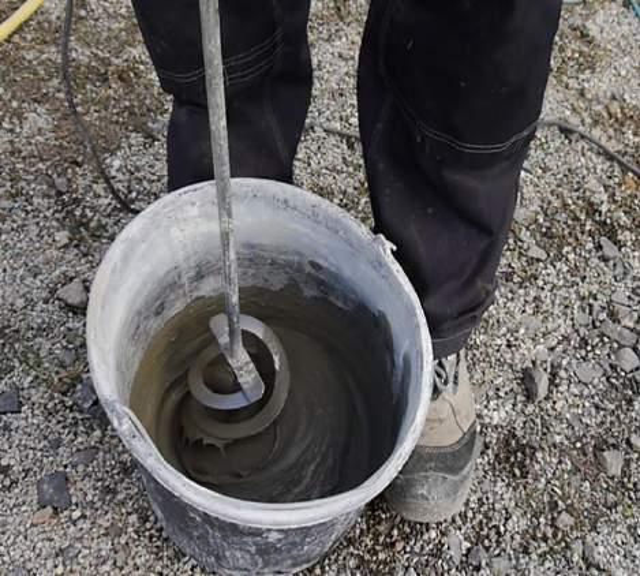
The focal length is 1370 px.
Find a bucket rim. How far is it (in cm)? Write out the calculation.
Location: (242, 505)
Edges: (212, 180), (285, 527)
Apparent size = √((285 - 212)² + (527 - 180)²) = 355 px
Physical size ≈ 29.7 cm
Depth = focal length × physical size / apparent size = 1370 × 29.7 / 355 = 114.6 cm
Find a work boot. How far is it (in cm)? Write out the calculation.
Location: (441, 451)
Edges: (423, 522), (463, 352)
Apparent size = √((463 - 423)² + (522 - 352)²) = 175 px
Physical size ≈ 18.8 cm
Depth = focal length × physical size / apparent size = 1370 × 18.8 / 175 = 147.2 cm
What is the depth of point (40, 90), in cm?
175.9
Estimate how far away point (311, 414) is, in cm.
143.3
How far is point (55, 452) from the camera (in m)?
1.476
